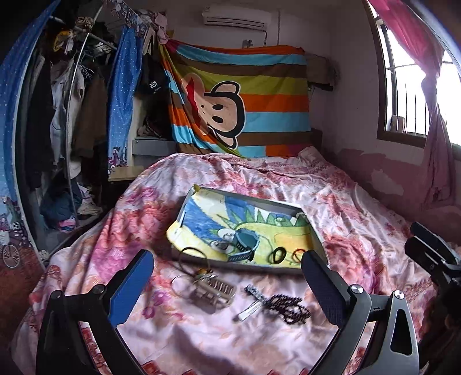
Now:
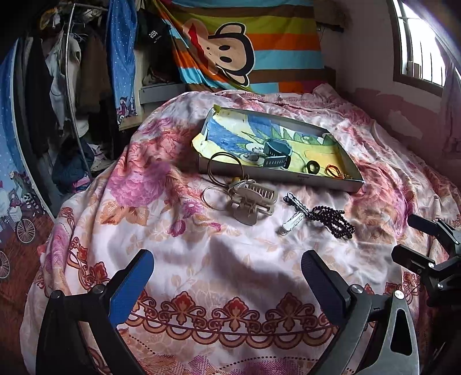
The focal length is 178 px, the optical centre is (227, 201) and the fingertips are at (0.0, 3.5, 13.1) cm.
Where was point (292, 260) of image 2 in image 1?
[240, 346]
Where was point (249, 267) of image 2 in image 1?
[201, 352]
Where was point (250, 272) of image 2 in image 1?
[201, 355]
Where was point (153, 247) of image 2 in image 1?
[128, 325]
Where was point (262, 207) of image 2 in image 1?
[222, 299]
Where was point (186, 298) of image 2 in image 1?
[153, 365]
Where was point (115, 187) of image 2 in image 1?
[98, 261]
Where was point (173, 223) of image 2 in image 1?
[146, 307]
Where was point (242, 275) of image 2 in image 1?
[196, 355]
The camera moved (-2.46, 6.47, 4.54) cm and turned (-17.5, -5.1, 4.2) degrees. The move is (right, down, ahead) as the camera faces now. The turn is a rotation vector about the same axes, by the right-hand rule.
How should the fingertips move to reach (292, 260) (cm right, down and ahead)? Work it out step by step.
In image 1: (240, 346)
Lens distortion: large, but it has little effect on this depth
Without the rotation = (240, 346) rotated by (17.5, 5.1, -4.2) degrees = (260, 271)
Disparity in x = 260 - 292 = -32 px
Pixels from centre = 260 - 227 = 33 px
Depth = (focal length · move right - pixels from centre · move ahead) / disparity = (178 · (-2.46) - 33 · 4.54) / (-32) = (-437.88 - 149.82) / (-32) = -587.7 / (-32) = 18.4 cm
Right of the camera ≈ 7.4 cm
Down from the camera ≈ 6.6 cm
From the fingertips = (right, down, depth) - fingertips = (7.4, 6.6, 18.4) - (0.0, 3.5, 13.1) = (7.4, 3.1, 5.3) cm
Is that point where the fingertips would close? no
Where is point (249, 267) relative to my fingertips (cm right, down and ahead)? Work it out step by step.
In image 1: (201, 352)
Lens distortion: too large to triangulate
Estimated depth ≈ 16.1 cm
Right of the camera ≈ 2.1 cm
Down from the camera ≈ 6.4 cm
From the fingertips = (right, down, depth) - fingertips = (2.1, 6.4, 16.1) - (0.0, 3.5, 13.1) = (2.1, 2.9, 3.0) cm
Is that point where the fingertips would close? no
